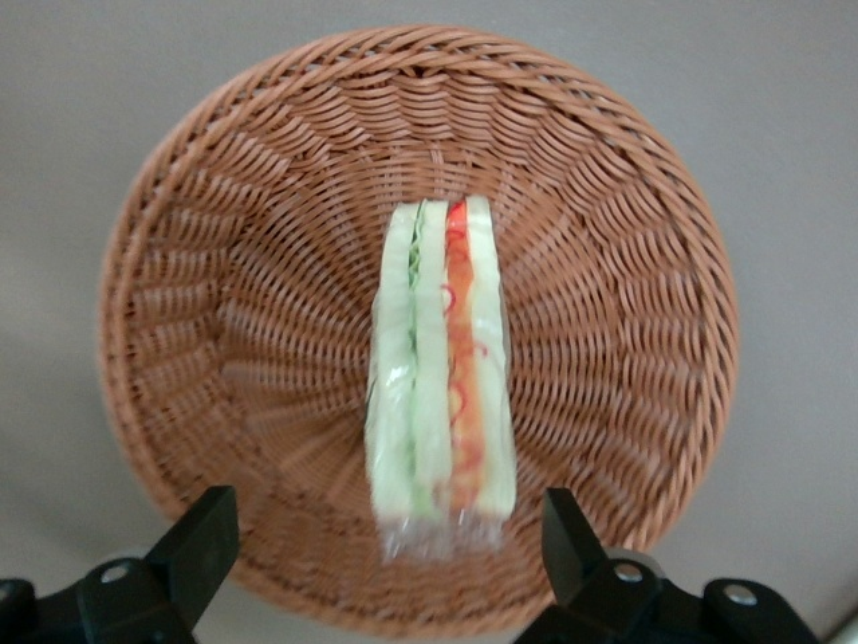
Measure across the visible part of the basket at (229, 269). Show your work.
Physical size ≈ 28.6 cm
Opposite edges: (149, 489), (683, 166)
Size in pixels = √((683 − 149)² + (489 − 166)²) = 624 px
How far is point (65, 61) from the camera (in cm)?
26.2
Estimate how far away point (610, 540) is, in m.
0.261
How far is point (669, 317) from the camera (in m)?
0.244
